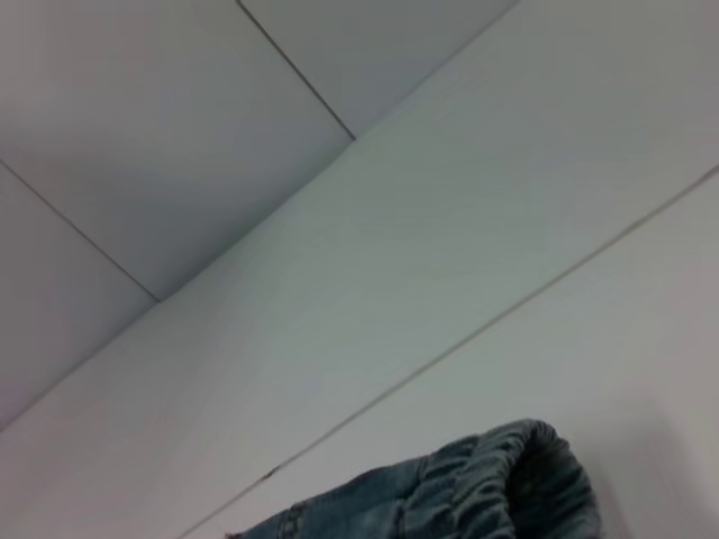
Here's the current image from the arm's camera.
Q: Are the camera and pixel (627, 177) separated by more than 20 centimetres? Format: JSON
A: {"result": true}
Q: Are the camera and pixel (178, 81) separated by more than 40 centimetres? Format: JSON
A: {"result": true}
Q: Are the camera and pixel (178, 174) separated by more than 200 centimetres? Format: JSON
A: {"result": false}
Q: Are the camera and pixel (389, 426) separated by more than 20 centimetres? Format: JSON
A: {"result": true}
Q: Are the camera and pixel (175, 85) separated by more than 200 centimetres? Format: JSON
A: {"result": false}
